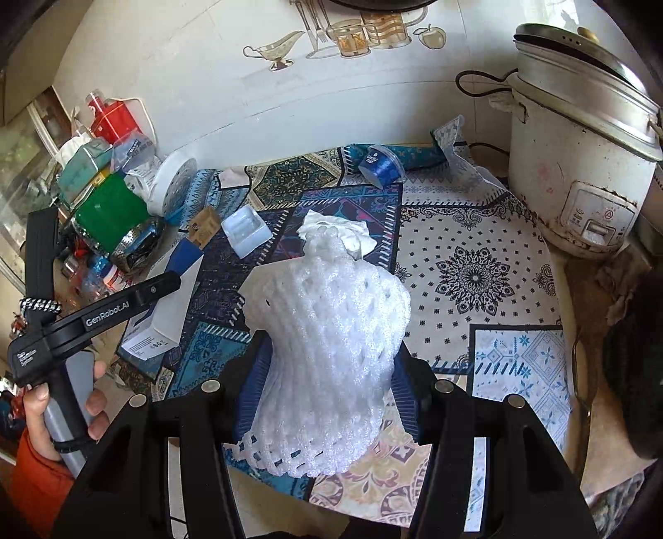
The photo places the spot at (107,311) at a depth of 11.5 centimeters.
The photo places the spot at (223,284) at a depth of 40.5 centimeters.
The photo places the spot at (163,413) at a depth of 6.1 centimeters.
The photo places the spot at (362,426) at a depth of 9.5 centimeters.
The photo places the spot at (393,197) at a depth of 40.8 centimeters.
The photo places the spot at (158,172) at a depth of 47.4 centimeters.
